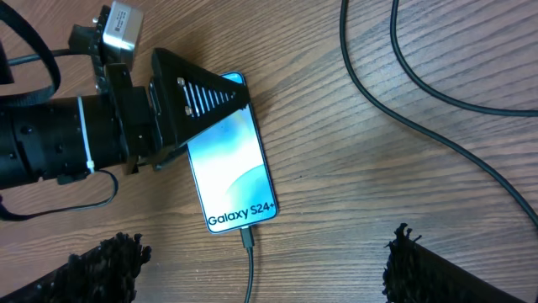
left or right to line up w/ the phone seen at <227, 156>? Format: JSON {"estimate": "left"}
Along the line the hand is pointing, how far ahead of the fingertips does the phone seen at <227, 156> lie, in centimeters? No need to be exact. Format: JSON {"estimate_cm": 20}
